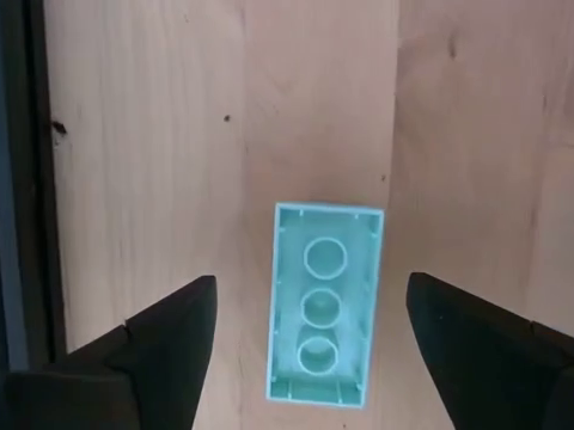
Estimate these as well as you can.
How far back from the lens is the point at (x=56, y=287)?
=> Depth: 128 millimeters.
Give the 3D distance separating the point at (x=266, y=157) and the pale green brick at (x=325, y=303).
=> It comes to 49 millimeters.
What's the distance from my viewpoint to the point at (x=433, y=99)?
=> Its depth is about 117 millimeters.
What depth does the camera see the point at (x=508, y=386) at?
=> The camera is 66 millimeters from the point at (x=508, y=386).
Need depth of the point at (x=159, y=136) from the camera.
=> The depth is 122 millimeters.
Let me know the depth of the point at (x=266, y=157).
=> Approximately 122 millimeters.
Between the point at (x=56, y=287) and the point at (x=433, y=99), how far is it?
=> They're about 136 millimeters apart.
